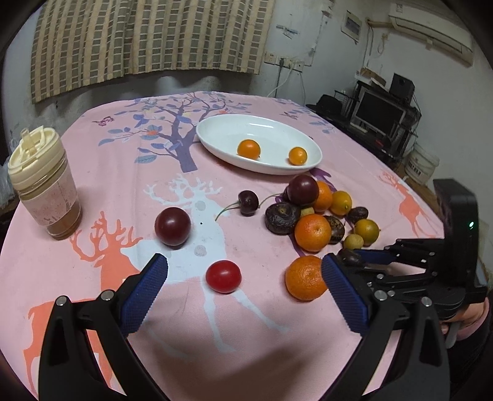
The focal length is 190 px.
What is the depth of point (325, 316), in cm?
14.9
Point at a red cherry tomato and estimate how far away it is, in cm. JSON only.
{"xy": [223, 276], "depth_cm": 14.9}
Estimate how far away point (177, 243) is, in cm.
17.6
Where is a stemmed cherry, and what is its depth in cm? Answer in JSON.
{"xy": [248, 202], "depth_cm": 22.7}
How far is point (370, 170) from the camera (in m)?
0.409
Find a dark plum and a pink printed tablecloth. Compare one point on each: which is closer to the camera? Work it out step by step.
Dark plum: pixel (173, 225), depth ≈ 17.0 cm
Pink printed tablecloth: pixel (92, 173), depth ≈ 23.7 cm
Comparison: 17.0 < 23.7
Answer: dark plum
